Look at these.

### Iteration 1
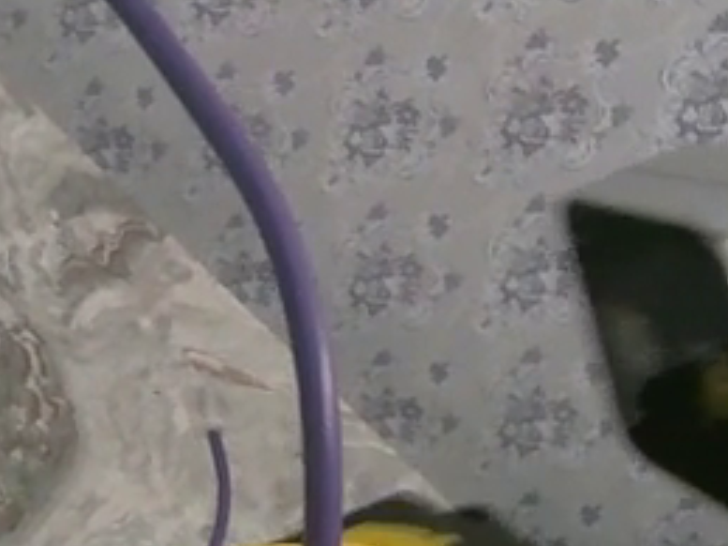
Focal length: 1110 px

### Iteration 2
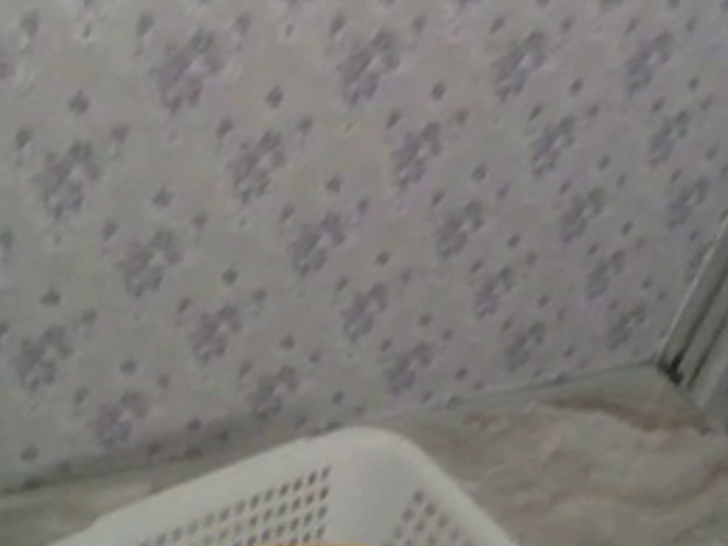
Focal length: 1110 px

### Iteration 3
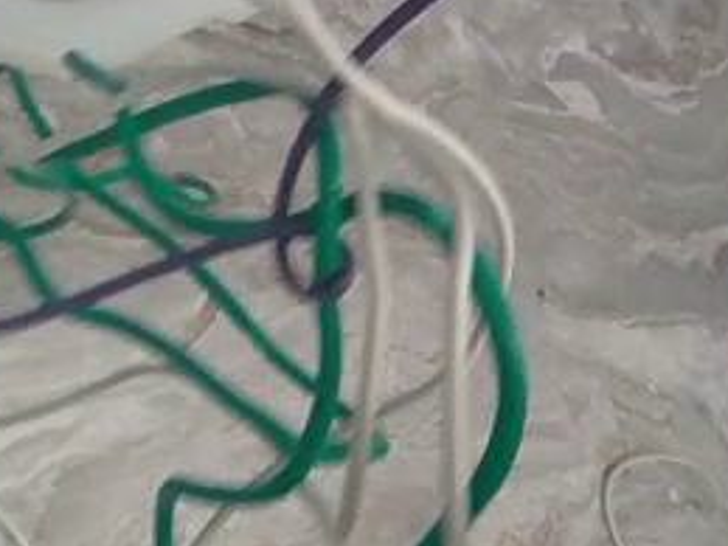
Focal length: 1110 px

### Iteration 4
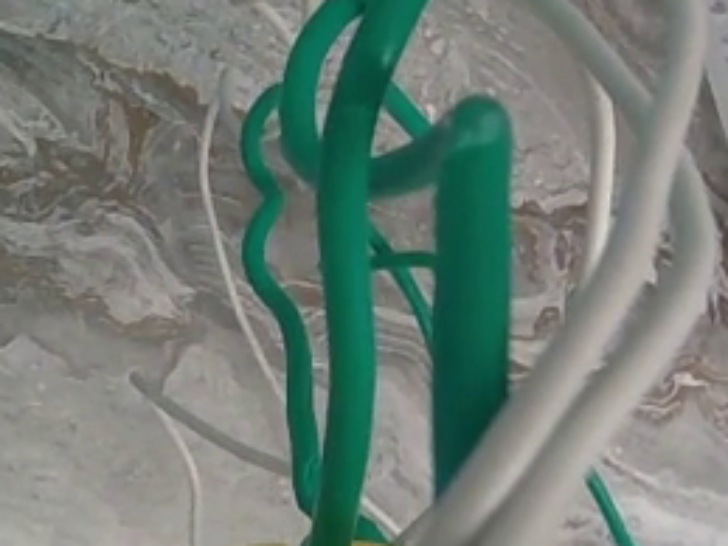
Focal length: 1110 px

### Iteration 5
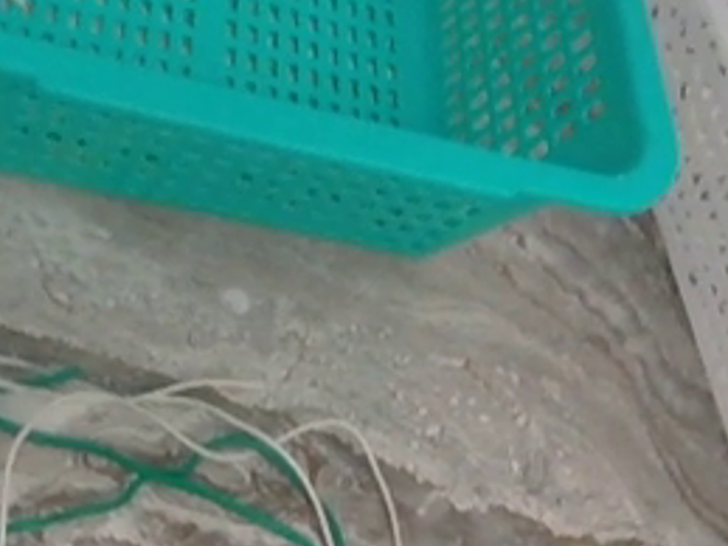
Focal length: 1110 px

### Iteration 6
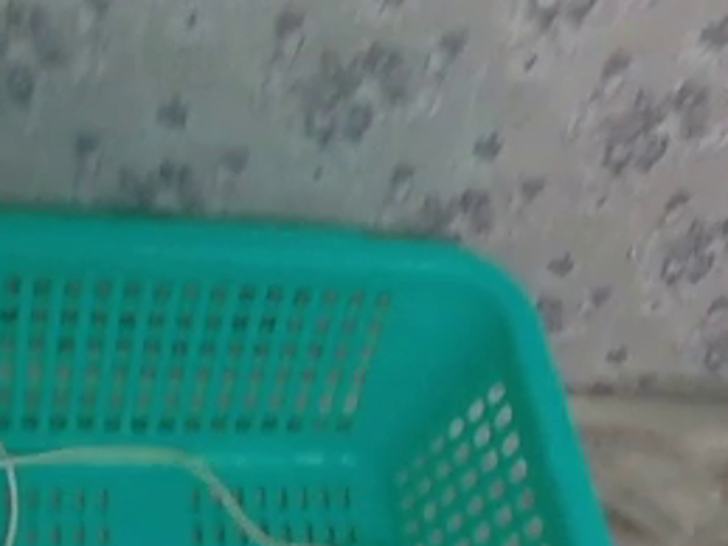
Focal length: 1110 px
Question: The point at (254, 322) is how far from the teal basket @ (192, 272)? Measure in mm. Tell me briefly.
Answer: Around 36mm, point to point.

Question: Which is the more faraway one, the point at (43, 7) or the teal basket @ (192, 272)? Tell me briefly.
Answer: The teal basket @ (192, 272) lies farther out.

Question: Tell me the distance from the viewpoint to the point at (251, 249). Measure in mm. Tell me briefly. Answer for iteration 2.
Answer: Estimated at 692mm.

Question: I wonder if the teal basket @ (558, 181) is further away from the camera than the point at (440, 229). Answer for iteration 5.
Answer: no

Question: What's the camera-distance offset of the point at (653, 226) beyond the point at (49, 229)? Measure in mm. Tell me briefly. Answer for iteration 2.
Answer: 297mm, approximately.

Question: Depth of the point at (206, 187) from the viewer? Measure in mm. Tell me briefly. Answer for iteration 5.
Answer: Its depth is about 364mm.

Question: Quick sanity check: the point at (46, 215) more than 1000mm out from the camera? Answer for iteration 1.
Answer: no

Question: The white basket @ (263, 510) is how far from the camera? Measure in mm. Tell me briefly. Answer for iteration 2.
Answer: Somewhere near 635mm.

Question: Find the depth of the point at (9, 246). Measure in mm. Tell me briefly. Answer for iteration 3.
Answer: It's about 283mm away.

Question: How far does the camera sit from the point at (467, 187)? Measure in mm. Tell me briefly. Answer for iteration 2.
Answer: It's about 759mm away.

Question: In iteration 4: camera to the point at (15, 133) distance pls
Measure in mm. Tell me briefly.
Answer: 216mm from the camera.

